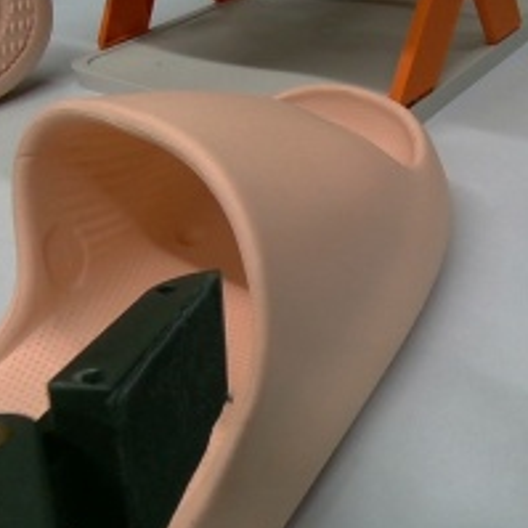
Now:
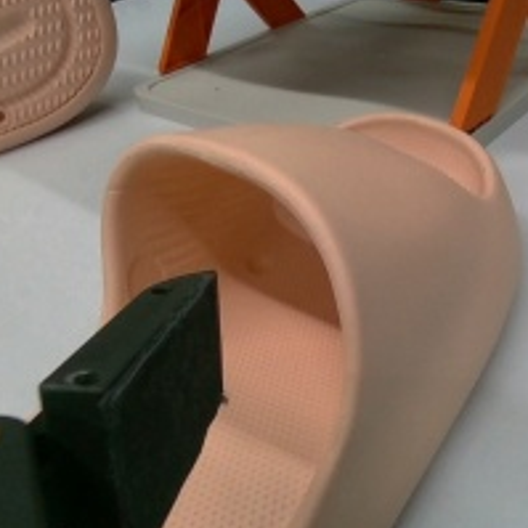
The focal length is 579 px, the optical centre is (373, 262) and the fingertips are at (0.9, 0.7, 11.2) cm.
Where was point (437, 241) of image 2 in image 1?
[356, 208]
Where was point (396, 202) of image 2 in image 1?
[313, 168]
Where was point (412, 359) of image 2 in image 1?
[328, 323]
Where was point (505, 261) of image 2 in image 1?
[433, 229]
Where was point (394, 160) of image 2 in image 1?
[319, 129]
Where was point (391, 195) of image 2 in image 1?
[307, 160]
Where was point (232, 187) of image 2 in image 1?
[153, 155]
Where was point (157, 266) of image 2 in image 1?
[77, 238]
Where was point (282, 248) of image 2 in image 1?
[213, 219]
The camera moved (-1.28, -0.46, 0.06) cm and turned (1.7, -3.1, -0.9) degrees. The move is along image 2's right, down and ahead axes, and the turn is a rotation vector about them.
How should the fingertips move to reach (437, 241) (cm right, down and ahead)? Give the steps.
Same point in image 1: (356, 208)
Lens distortion: small
Without the rotation = (356, 208) rotated by (-1.7, 3.1, 0.9) degrees = (388, 225)
Shift in x = 388 - 437 = -49 px
Pixels from centre = 388 - 373 = 15 px
Depth = (focal length * move right - pixels from centre * move ahead) / shift = (579 * (-1.28) - 15 * 0.06) / (-49) = (-741.12 - 0.9) / (-49) = -742.02 / (-49) = 15.1 cm
Right of the camera = (x - centre x) * depth / focal length = (437 - 373) * 15.1 / 579 = 1.7 cm
Down from the camera = (y - centre y) * depth / focal length = (241 - 262) * 15.1 / 579 = -0.5 cm
Offset = (right, down, depth) - fingertips = (1.7, -0.5, 15.1) - (0.9, 0.7, 11.2) = (0.8, -1.2, 3.9) cm
Between the fingers? no
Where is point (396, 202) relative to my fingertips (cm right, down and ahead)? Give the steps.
Same point in image 1: (313, 168)
Lens distortion: small
Without the rotation = (313, 168) rotated by (-1.7, 3.1, 0.9) degrees = (346, 185)
Shift in x = 346 - 396 = -50 px
Pixels from centre = 346 - 373 = -27 px
Depth = (focal length * move right - pixels from centre * move ahead) / shift = (579 * (-1.28) - (-27) * 0.06) / (-50) = (-741.12 - (-1.62)) / (-50) = -739.5 / (-50) = 14.8 cm
Right of the camera = (x - centre x) * depth / focal length = (396 - 373) * 14.8 / 579 = 0.6 cm
Down from the camera = (y - centre y) * depth / focal length = (202 - 262) * 14.8 / 579 = -1.5 cm
Offset = (right, down, depth) - fingertips = (0.6, -1.5, 14.8) - (0.9, 0.7, 11.2) = (-0.3, -2.2, 3.6) cm
Between the fingers? no
